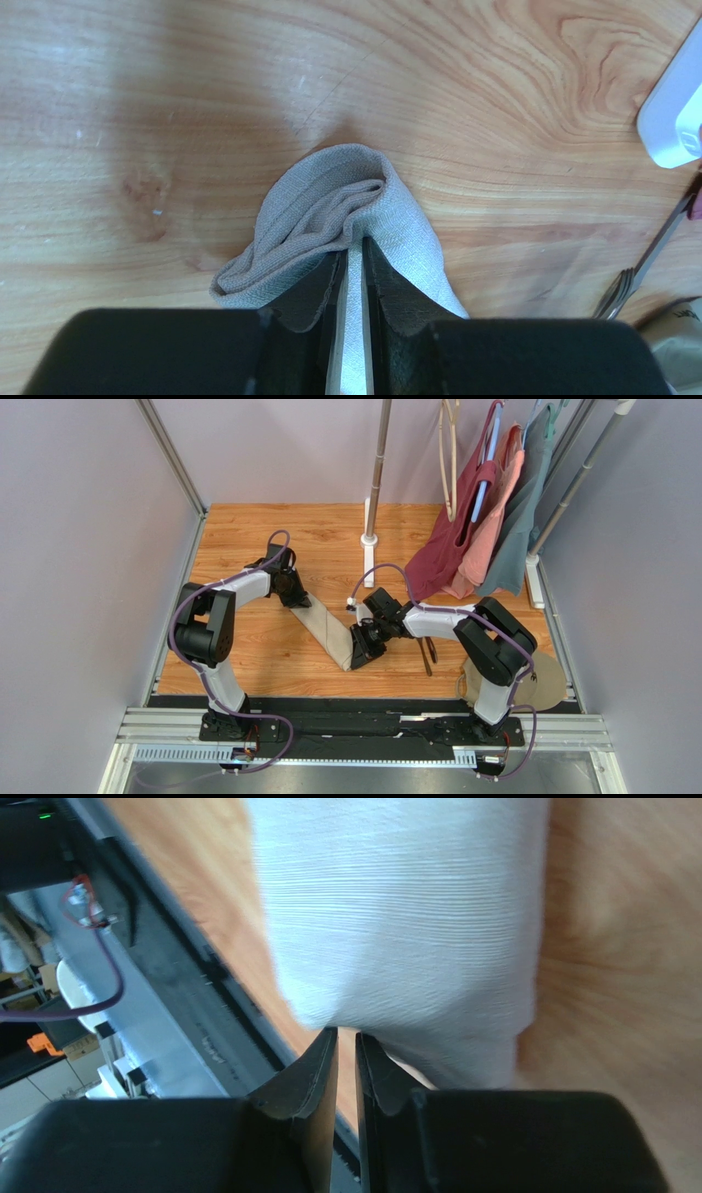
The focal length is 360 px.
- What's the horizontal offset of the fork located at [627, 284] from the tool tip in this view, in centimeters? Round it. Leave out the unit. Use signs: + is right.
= +26
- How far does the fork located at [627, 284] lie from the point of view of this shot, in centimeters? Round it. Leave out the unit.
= 34
